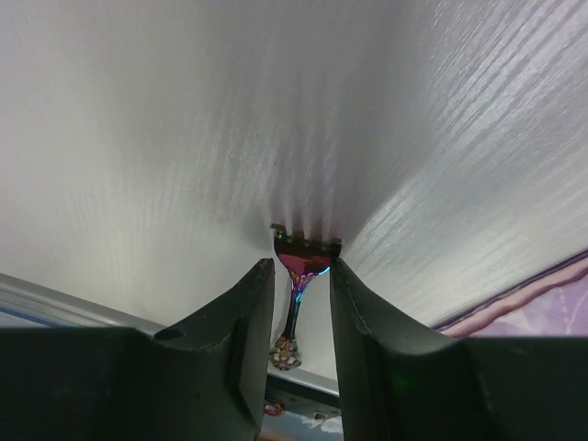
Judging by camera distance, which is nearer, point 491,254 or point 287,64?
point 287,64

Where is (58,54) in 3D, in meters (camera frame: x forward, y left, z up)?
(0.098, 0.067, 0.046)

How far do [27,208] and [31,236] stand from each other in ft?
0.108

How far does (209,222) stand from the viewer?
0.484 feet

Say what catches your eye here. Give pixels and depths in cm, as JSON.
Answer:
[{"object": "fork", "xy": [306, 250], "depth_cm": 14.3}]

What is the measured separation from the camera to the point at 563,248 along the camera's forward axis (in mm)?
113

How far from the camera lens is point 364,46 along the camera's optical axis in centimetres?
7.9

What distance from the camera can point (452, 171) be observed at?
100 mm

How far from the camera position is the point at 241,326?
8.0 cm

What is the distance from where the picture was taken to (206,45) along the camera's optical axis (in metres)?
0.087

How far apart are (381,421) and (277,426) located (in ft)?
1.676

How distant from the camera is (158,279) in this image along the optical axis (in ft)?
0.666

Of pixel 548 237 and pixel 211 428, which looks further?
pixel 548 237

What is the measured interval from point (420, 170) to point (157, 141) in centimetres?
8.3

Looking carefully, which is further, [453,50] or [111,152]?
[111,152]

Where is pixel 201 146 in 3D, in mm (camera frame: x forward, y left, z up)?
(115, 31, 24)

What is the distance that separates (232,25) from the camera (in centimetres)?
8.2

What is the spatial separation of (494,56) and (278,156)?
0.201ft
